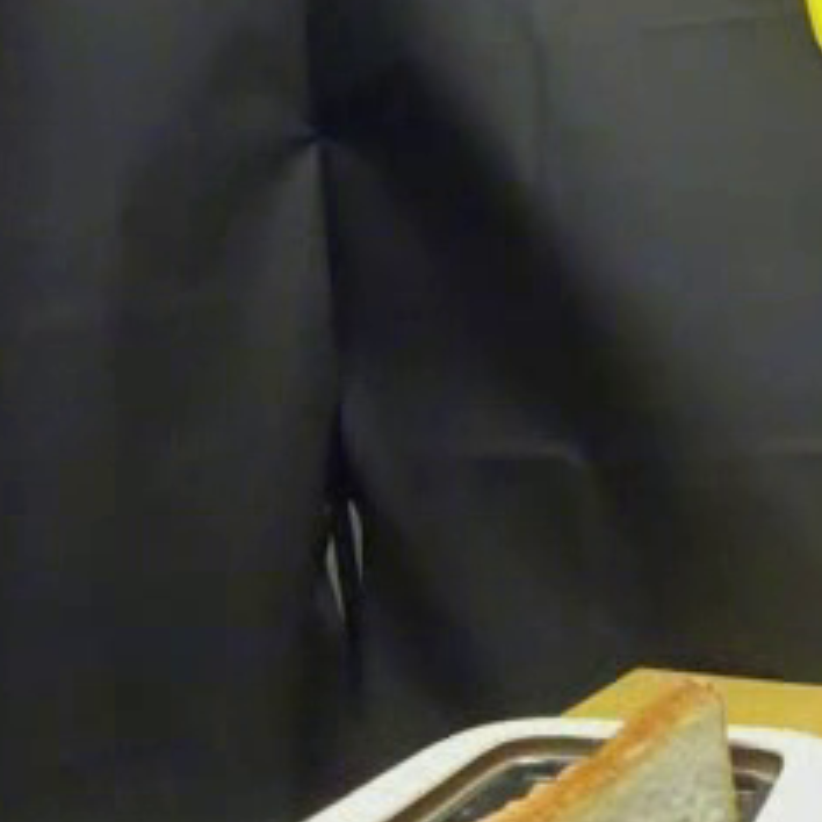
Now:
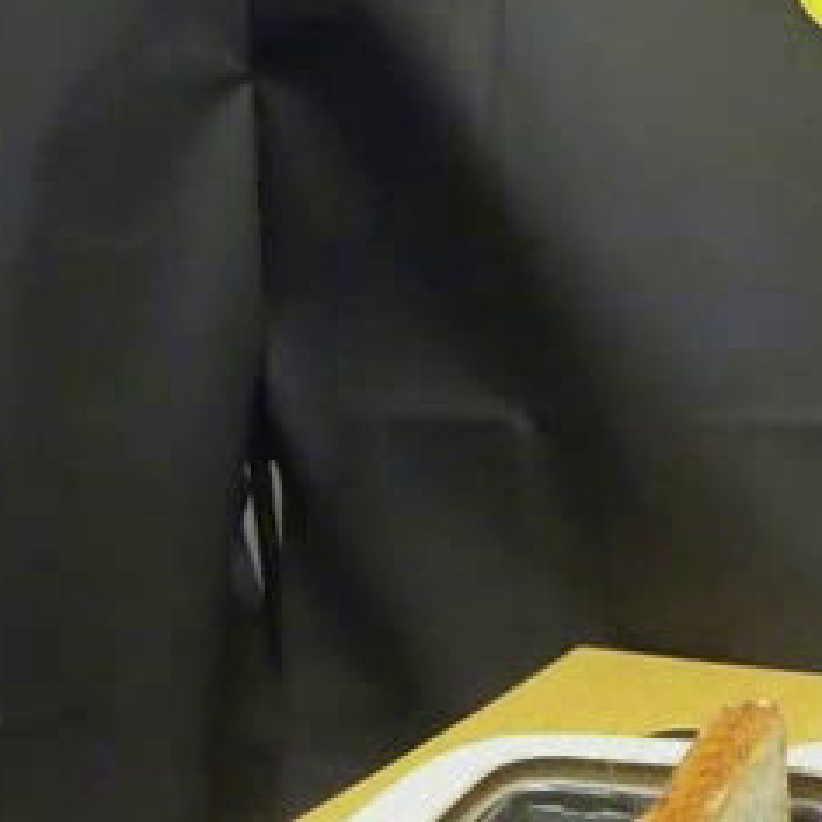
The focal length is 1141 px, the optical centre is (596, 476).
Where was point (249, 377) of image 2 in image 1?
[325, 423]
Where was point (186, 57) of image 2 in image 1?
[251, 122]
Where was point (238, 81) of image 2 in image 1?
[303, 143]
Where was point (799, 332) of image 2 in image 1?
out of view
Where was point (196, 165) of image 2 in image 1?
[267, 224]
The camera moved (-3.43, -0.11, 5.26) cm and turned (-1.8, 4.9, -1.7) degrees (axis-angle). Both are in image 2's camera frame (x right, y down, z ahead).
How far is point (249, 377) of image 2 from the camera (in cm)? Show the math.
Same point in image 1: (325, 423)
Lens distortion: too large to triangulate
Estimated depth ≈ 94.4 cm
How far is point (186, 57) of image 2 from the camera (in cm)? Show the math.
Same point in image 1: (251, 122)
Lens distortion: too large to triangulate
Estimated depth ≈ 85.0 cm
